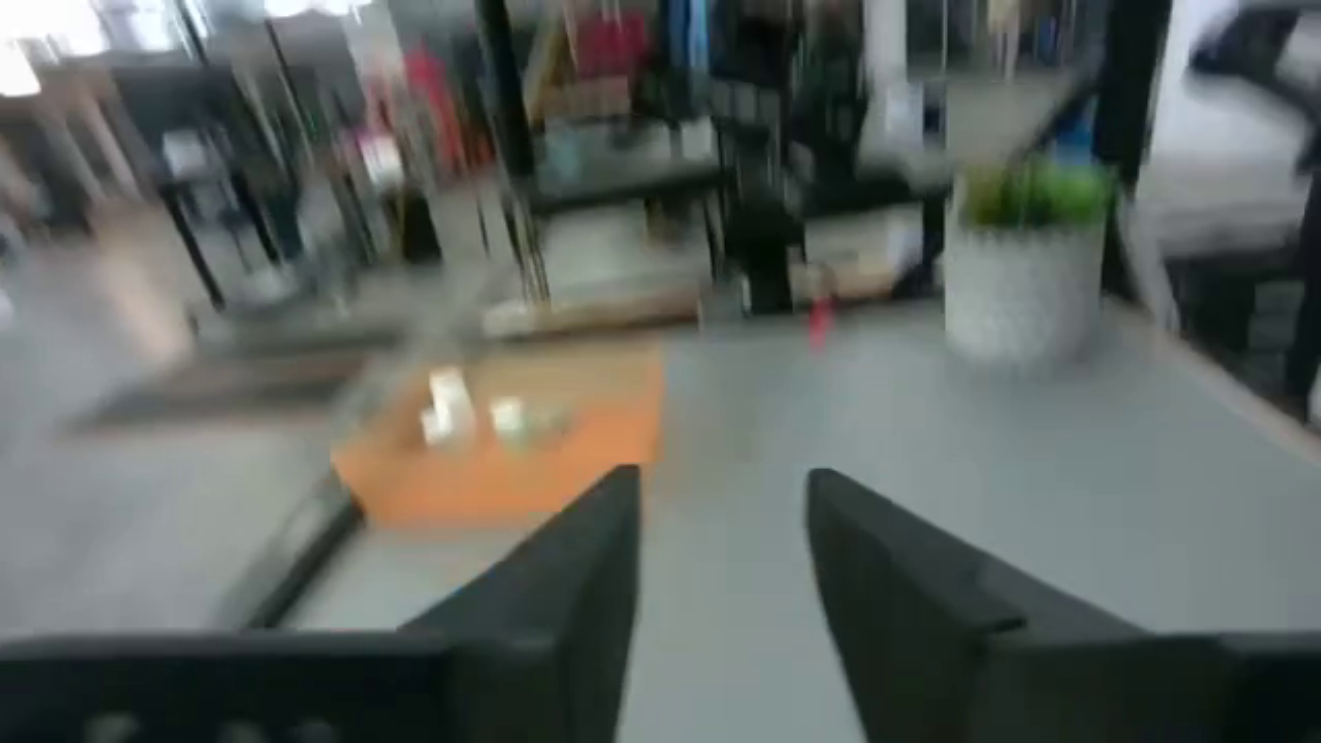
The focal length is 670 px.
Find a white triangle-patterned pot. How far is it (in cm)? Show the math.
Location: (1020, 275)
Edges: (1023, 232), (1023, 368)
Apparent span = 368 - 232 = 136 px
Physical span ≈ 11.2 cm
Distance = focal length * physical span / apparent span = 670 * 11.2 / 136 = 55.2 cm
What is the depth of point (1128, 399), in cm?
47.7
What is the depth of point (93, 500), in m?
2.05
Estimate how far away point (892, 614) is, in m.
0.07
